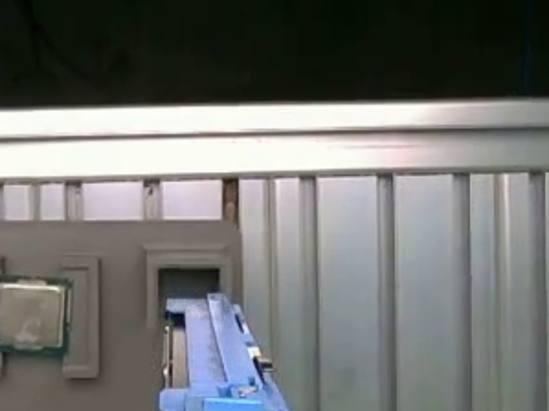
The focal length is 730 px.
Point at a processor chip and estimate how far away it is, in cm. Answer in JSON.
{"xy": [30, 323], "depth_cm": 34.9}
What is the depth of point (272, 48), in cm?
119.5
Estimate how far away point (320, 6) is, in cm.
119.6
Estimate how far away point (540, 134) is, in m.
0.38
